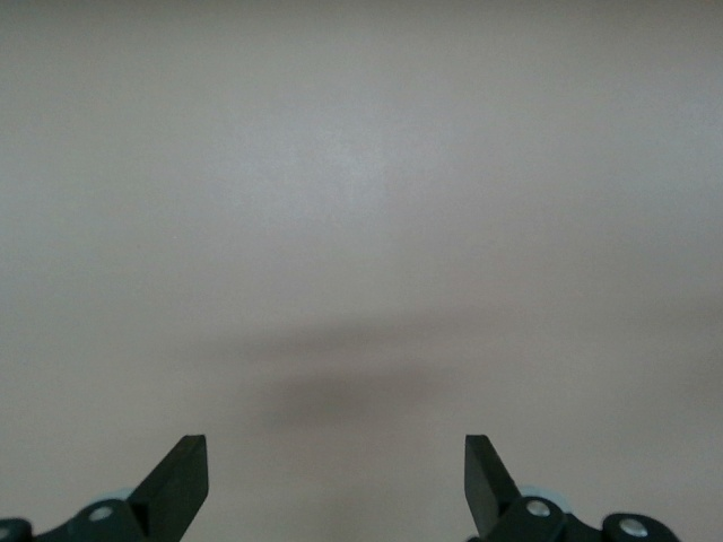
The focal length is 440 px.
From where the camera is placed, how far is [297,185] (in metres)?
0.548

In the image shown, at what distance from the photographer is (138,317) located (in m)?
0.556

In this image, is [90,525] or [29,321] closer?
[90,525]

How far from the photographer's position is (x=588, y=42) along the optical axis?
0.548m

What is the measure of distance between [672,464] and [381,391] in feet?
1.413

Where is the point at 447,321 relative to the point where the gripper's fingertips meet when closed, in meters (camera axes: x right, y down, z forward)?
(0.119, -0.003, 0.412)

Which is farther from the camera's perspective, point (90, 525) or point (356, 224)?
point (356, 224)

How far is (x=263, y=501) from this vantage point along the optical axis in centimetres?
59.0

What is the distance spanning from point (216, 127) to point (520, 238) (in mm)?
409

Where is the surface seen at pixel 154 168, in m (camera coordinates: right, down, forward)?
(-0.260, -0.132, 0.537)

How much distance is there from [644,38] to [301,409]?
2.130ft

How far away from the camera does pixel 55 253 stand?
1.778ft

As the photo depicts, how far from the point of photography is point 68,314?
550 millimetres

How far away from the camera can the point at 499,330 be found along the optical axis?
0.581 metres

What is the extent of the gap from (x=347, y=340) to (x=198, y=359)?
194 mm

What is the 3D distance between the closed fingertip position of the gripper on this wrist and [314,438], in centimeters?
45.1

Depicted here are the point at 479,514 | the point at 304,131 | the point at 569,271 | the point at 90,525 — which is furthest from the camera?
the point at 569,271

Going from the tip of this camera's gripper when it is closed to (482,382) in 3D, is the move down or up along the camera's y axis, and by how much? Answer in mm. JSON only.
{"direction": "down", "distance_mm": 81}

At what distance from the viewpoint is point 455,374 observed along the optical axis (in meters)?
0.584

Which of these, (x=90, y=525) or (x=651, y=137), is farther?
(x=651, y=137)

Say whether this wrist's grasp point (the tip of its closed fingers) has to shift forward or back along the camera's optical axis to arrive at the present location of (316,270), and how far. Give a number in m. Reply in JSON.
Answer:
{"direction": "forward", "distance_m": 0.396}

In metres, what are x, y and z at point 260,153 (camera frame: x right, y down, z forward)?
(-0.130, -0.152, 0.542)

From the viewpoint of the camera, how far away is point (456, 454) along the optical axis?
59.6 centimetres

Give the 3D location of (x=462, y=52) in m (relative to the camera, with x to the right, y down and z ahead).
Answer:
(0.121, -0.278, 0.541)

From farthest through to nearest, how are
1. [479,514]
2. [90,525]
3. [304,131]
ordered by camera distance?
1. [304,131]
2. [479,514]
3. [90,525]

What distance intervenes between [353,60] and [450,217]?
0.228 m

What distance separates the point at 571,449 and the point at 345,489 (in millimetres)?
317
